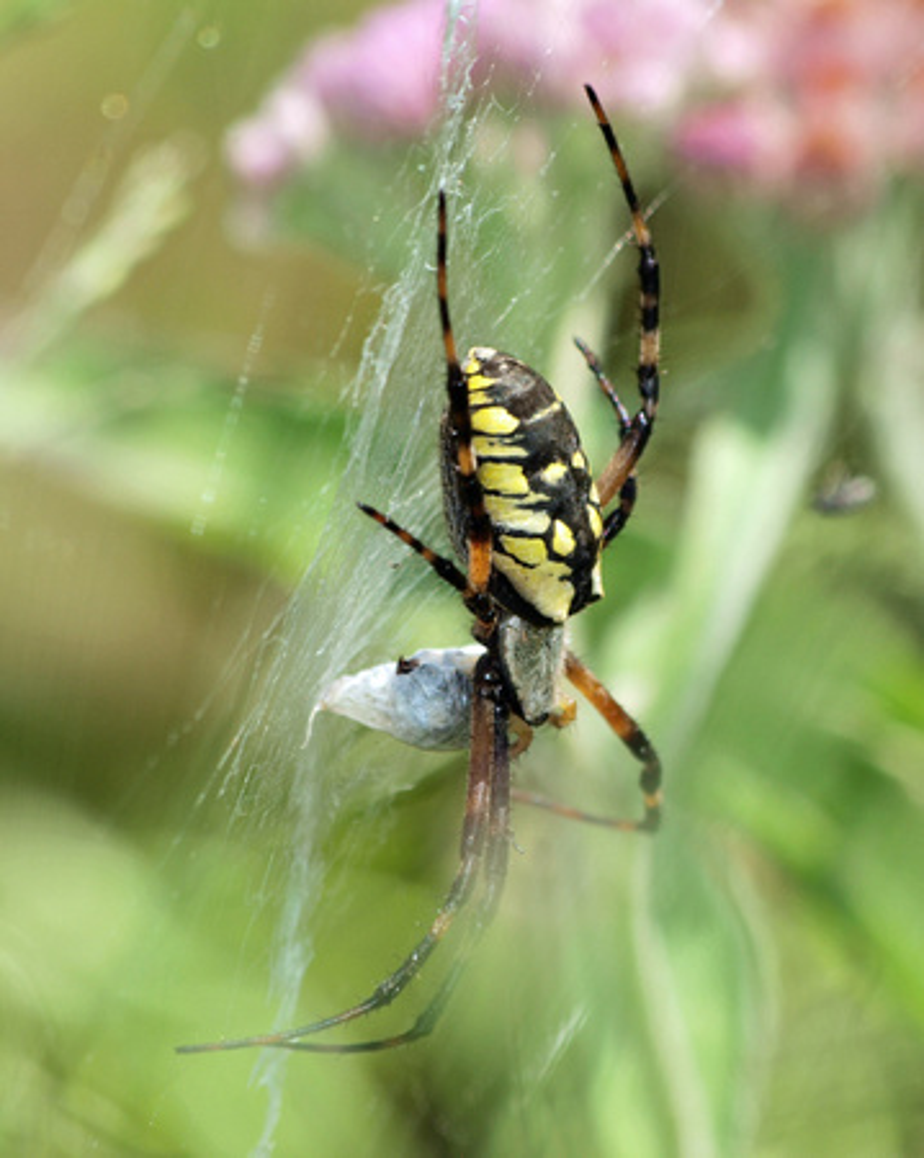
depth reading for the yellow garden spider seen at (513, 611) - 15.8 cm
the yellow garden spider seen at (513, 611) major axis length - 6.6 cm
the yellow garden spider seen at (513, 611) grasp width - 2.6 cm
